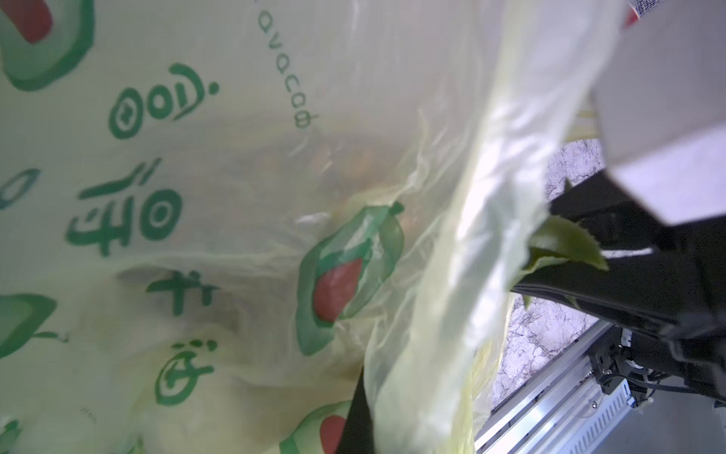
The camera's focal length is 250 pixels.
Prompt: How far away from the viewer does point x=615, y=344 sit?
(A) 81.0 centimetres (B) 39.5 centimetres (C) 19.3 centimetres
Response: (B)

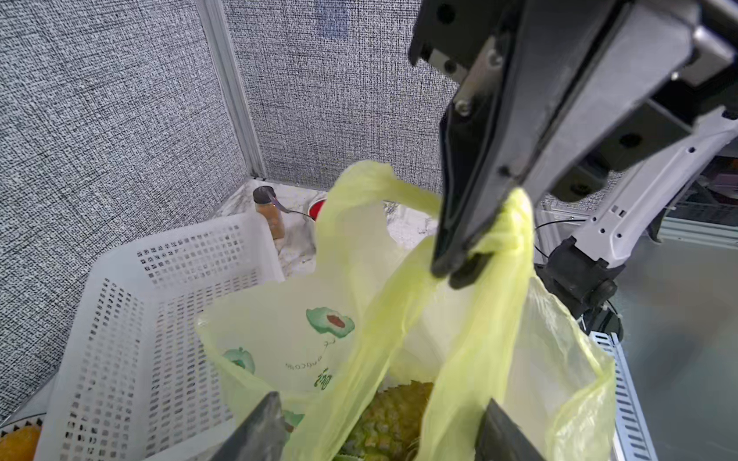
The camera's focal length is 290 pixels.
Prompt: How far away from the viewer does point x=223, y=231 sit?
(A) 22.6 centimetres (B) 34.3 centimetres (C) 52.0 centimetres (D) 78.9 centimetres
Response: (C)

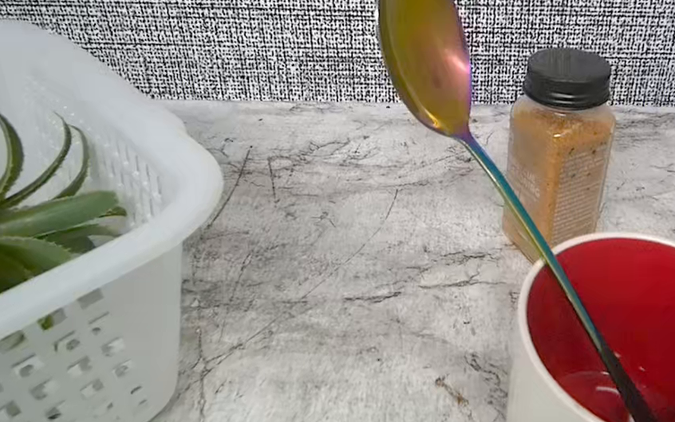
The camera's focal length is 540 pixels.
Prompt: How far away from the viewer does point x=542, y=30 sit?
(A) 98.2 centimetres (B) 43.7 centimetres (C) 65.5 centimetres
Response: (B)

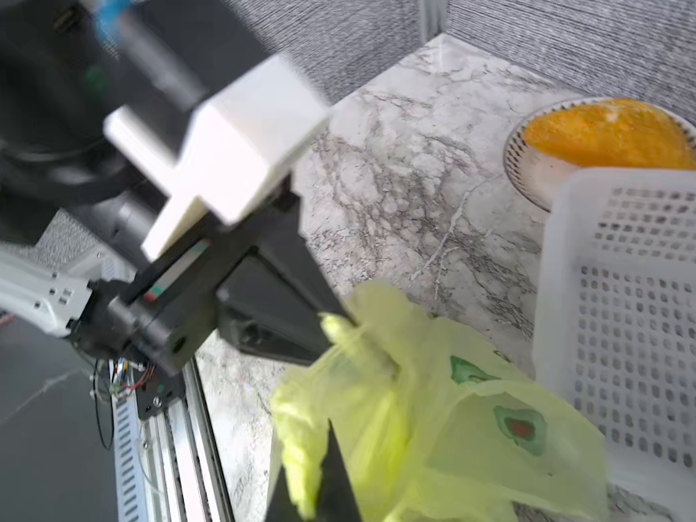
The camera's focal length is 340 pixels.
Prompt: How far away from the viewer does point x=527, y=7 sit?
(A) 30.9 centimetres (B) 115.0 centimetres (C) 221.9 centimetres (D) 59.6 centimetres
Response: (D)

